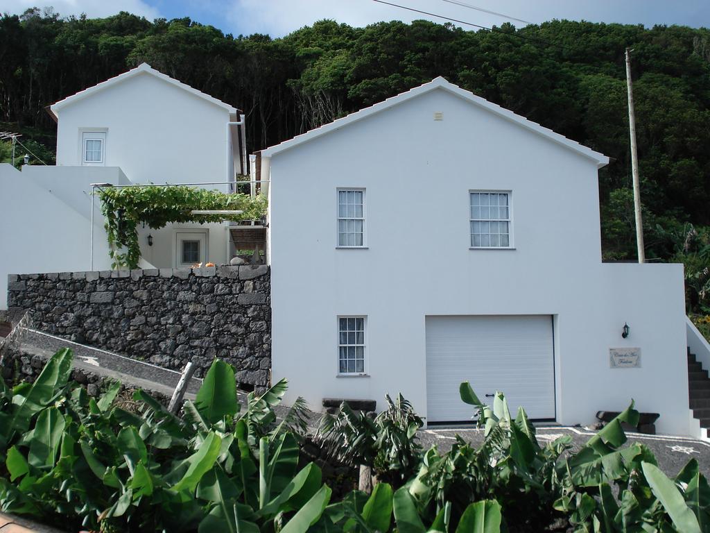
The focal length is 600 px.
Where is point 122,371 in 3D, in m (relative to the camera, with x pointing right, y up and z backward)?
(-4.62, -2.09, -11.84)

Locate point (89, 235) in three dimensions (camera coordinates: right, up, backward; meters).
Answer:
(-7.07, 0.82, -15.84)

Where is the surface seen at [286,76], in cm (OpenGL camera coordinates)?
(-458, 1273, -4000)

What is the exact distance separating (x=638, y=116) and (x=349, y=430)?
34139 millimetres

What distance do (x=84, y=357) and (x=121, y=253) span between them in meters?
4.25

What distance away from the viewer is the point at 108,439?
629 cm

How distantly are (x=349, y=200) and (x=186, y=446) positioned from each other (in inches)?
308

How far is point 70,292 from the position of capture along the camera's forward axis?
13.8 meters

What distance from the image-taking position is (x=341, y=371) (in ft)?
43.0

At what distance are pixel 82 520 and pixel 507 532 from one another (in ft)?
13.6

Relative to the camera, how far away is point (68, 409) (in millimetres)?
7238

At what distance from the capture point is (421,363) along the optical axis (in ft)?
43.2

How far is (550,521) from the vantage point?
6500 millimetres

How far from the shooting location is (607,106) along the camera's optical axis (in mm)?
35219

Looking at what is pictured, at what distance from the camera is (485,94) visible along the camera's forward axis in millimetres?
35312

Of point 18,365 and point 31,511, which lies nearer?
point 31,511

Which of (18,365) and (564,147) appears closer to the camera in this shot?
(18,365)

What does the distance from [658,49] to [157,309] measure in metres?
40.1

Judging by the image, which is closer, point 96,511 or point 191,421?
point 96,511

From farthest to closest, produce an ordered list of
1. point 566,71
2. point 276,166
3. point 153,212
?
point 566,71
point 153,212
point 276,166

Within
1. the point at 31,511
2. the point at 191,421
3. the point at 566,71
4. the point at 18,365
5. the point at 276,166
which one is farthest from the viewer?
the point at 566,71

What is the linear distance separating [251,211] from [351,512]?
1207 centimetres

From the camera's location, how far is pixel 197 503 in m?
5.63
